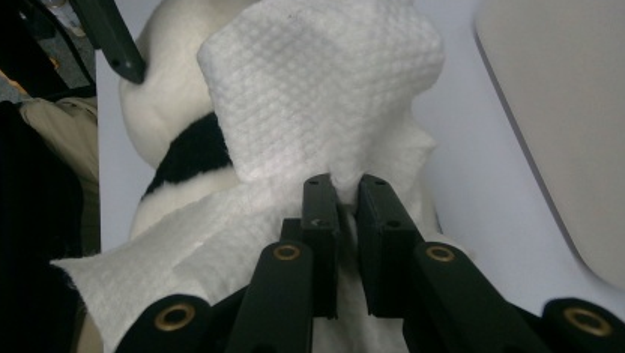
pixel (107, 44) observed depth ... 0.14 m
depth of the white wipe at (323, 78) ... 0.09 m
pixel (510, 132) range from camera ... 0.25 m
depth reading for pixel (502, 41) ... 0.24 m
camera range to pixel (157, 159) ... 0.16 m
